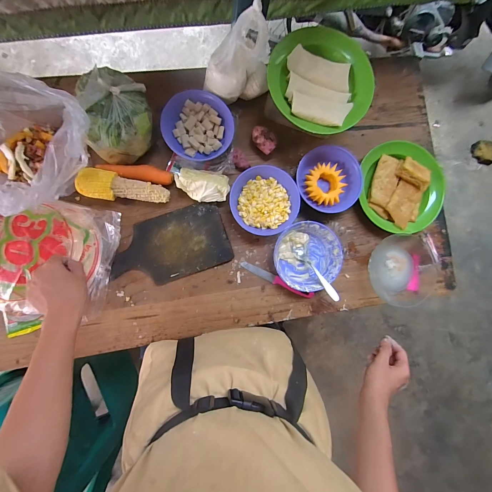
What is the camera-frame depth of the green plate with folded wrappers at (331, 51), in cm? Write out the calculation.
Edge pixels: (320, 26), (320, 134)
True size across the view: about 21.6 cm
Size in pixels = 134 - 26 = 108 px
Focal length: about 270 px
Depth = focal length * true size / size in pixels = 270 * 21.6 / 108 = 54.0 cm
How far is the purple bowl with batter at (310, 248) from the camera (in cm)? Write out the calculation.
Edge pixels: (308, 220), (308, 292)
True size across the view: about 15.9 cm
Size in pixels = 292 - 220 = 72 px
Depth = focal length * true size / size in pixels = 270 * 15.9 / 72 = 59.6 cm
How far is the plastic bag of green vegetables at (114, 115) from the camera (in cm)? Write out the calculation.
Edge pixels: (113, 69), (113, 164)
True size across the view: about 18.2 cm
Size in pixels = 164 - 69 = 95 px
Depth = focal length * true size / size in pixels = 270 * 18.2 / 95 = 51.7 cm
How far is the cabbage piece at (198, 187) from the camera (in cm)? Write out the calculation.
Edge pixels: (174, 180), (230, 188)
True size across the view: about 11.7 cm
Size in pixels = sqrt((230 - 174)^2 + (188 - 180)^2) = 57 px
Depth = focal length * true size / size in pixels = 270 * 11.7 / 57 = 55.4 cm
